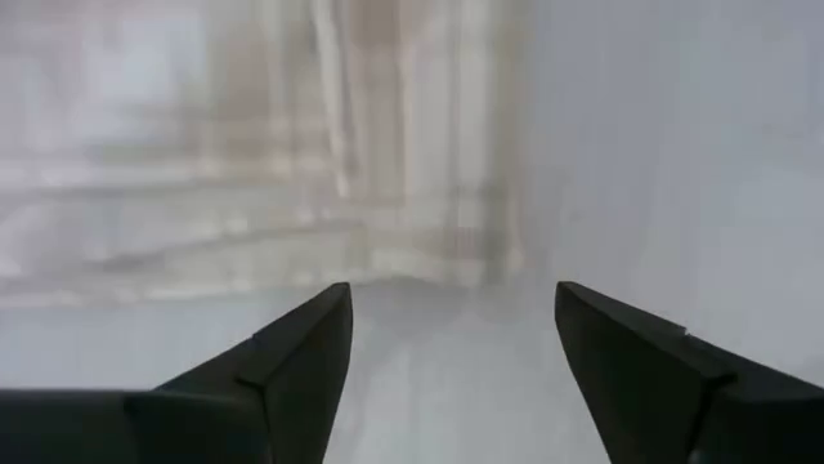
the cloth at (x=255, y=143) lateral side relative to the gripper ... left
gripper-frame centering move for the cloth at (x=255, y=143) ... left: 7.5 cm, then up: 3.3 cm
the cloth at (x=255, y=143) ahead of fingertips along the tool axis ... 7.5 cm
